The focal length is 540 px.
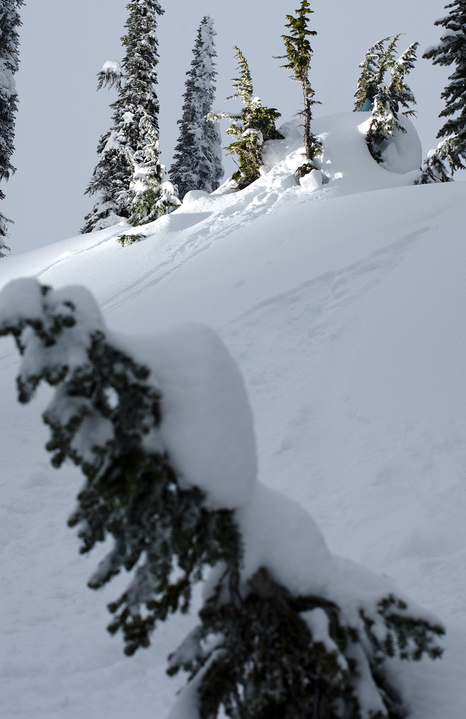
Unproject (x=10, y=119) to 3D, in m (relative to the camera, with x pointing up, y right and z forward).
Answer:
(10.59, -9.83, 22.89)

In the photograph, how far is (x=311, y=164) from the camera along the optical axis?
71.3 feet

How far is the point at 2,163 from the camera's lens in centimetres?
2144

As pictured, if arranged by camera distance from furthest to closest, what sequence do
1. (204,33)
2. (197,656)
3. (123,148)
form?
(204,33) > (123,148) > (197,656)

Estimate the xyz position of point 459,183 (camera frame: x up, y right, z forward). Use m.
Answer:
(5.08, 6.52, 15.38)

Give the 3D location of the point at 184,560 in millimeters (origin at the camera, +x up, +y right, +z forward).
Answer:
(-694, -171, 1977)

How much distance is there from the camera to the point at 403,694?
2496 mm

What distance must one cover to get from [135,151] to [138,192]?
577 cm

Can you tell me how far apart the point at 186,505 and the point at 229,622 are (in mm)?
473

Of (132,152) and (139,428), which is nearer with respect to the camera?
(139,428)

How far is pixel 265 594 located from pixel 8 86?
24890 millimetres

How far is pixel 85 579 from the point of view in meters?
5.10

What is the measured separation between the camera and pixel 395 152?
982 inches

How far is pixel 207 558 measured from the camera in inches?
78.2

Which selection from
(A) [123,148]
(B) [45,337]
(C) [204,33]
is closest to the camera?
(B) [45,337]

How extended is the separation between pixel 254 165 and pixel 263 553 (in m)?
23.6

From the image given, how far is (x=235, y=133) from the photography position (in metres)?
24.0

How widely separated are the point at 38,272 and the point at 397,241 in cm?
1100

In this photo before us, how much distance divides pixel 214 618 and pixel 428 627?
0.80 meters

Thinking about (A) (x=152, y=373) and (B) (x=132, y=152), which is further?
(B) (x=132, y=152)

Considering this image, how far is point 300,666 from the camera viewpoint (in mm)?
2015

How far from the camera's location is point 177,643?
435 cm

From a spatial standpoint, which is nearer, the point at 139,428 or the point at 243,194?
the point at 139,428
